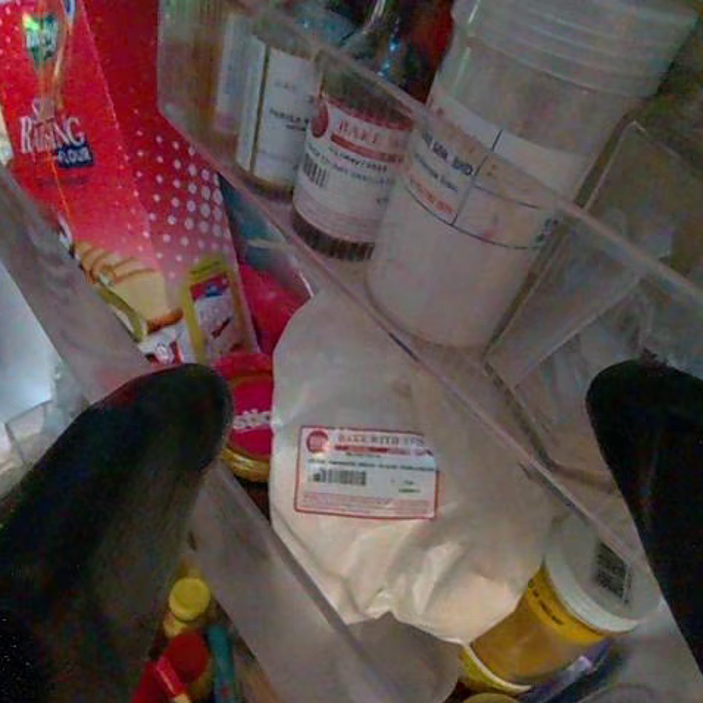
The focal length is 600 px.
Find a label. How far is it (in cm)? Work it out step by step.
Location: (378, 474)
Opposite edges: (298, 469), (436, 477)
Size in the image = √((436 - 298)² + (477 - 469)²) = 138 px
Actual size ≈ 5.4 cm
Depth = focal length · actual size / size in the image = 600 · 5.4 / 138 = 23.5 cm
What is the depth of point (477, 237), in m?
0.15
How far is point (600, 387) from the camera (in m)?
0.10
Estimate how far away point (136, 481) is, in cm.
6.6
